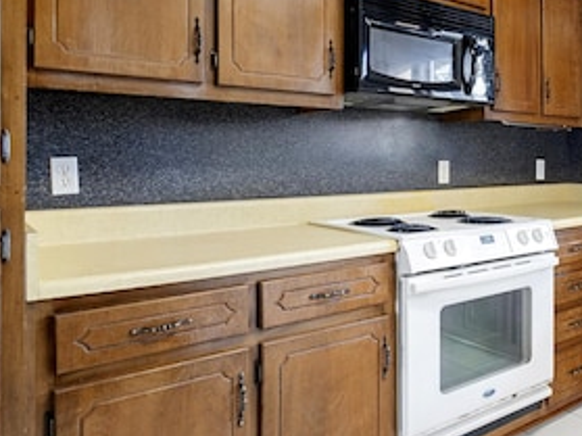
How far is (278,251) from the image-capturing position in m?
1.71

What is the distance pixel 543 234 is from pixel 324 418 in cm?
114

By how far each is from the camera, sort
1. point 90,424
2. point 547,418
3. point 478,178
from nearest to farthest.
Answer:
1. point 90,424
2. point 547,418
3. point 478,178

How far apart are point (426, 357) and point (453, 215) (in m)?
0.78

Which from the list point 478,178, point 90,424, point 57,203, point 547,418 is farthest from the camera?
point 478,178

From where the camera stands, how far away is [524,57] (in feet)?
8.33

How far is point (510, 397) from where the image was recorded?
2.17m

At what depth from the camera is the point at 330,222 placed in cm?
231

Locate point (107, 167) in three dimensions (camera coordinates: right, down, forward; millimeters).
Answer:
(-592, -185, 2042)

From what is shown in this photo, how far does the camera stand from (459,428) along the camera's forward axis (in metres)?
2.06

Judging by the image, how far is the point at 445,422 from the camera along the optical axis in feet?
6.53

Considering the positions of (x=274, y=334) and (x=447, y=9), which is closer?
(x=274, y=334)

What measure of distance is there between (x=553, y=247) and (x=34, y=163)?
195cm

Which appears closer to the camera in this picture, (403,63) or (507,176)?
(403,63)

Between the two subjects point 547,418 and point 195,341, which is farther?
point 547,418

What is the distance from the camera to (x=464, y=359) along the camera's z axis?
2074 mm

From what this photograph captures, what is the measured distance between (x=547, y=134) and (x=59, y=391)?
281 cm

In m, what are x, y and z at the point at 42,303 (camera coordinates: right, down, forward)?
(-0.53, 0.18, 1.42)

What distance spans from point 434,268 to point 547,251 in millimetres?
660

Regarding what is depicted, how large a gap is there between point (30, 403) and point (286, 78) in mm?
1181

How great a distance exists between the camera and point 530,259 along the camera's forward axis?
6.94 ft

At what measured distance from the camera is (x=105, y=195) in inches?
80.5

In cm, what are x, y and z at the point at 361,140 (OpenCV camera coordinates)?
(34, -36, 251)
